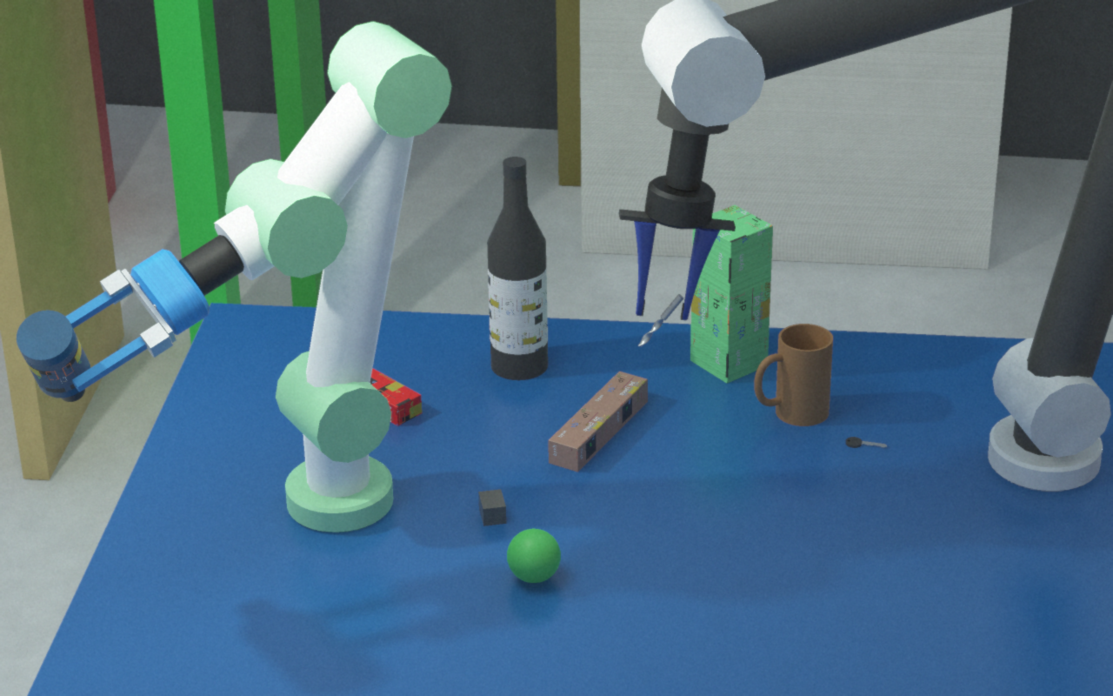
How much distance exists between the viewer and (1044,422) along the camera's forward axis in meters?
2.823

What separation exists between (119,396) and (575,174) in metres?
1.244

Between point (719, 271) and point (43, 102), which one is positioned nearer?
point (719, 271)

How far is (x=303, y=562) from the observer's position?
276.8 centimetres

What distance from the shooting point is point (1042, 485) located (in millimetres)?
2866

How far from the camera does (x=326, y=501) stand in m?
2.813

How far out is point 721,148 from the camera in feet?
16.079

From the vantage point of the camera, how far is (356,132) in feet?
8.536

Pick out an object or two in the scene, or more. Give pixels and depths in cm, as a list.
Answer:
- ball (533, 555): 269.0 cm
- box (734, 298): 303.4 cm

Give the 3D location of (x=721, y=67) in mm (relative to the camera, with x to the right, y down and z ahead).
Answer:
(174, -296, 2498)

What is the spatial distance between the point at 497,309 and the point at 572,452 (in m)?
0.255

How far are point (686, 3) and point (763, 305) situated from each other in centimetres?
61.9

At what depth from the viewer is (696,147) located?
2574 mm

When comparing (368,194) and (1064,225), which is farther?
(1064,225)

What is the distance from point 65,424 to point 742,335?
1788mm

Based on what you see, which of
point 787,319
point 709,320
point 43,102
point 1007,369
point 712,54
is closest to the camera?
point 712,54

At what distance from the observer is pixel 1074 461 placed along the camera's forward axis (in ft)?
9.402

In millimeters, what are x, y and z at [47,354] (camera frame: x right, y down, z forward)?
(-537, 7, 2495)
